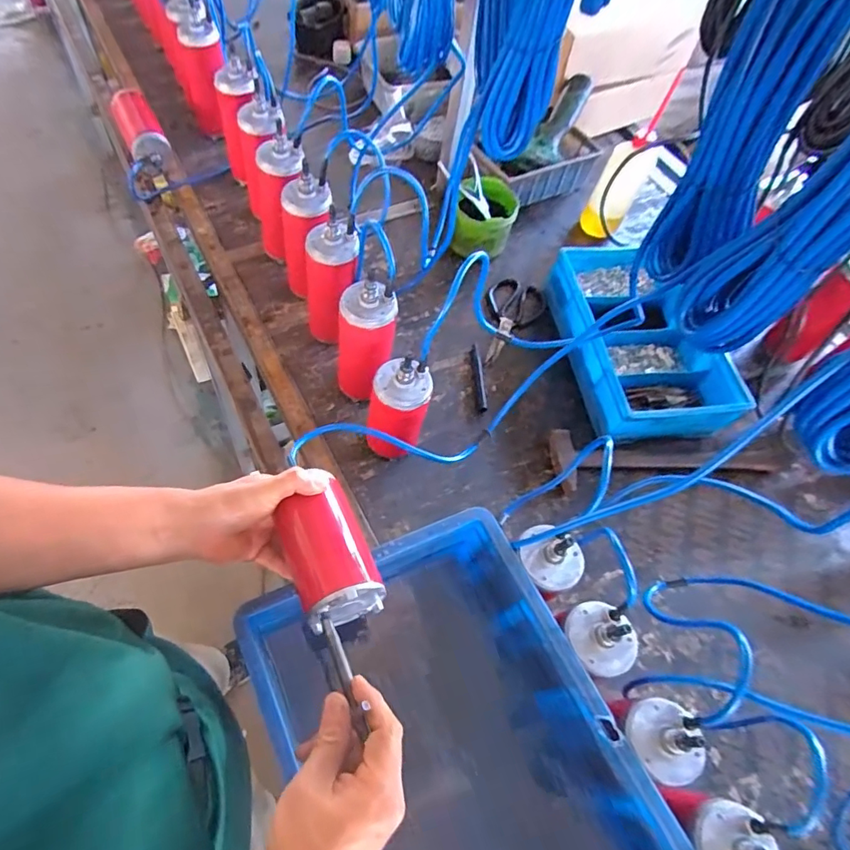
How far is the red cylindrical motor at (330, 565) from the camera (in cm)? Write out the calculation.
Endpoints: (295, 494), (346, 626)
Physical size ≈ 13.4 cm
Size in the image = sqrt((346 - 295)^2 + (626 - 494)^2) = 142 px
Focal length ≈ 490 px
Depth = focal length * physical size / size in the image = 490 * 13.4 / 142 = 46.2 cm
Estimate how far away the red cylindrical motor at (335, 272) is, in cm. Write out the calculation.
Endpoints: (334, 216), (333, 344)
Physical size ≈ 19.4 cm
Size in the image = sqrt((334 - 333)^2 + (344 - 216)^2) = 128 px
Depth = focal length * physical size / size in the image = 490 * 19.4 / 128 = 74.3 cm
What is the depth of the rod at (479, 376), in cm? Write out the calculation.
Endpoints: (474, 345), (482, 414)
Physical size ≈ 11.4 cm
Size in the image = sqrt((482 - 474)^2 + (414 - 345)^2) = 69 px
Depth = focal length * physical size / size in the image = 490 * 11.4 / 69 = 81.0 cm
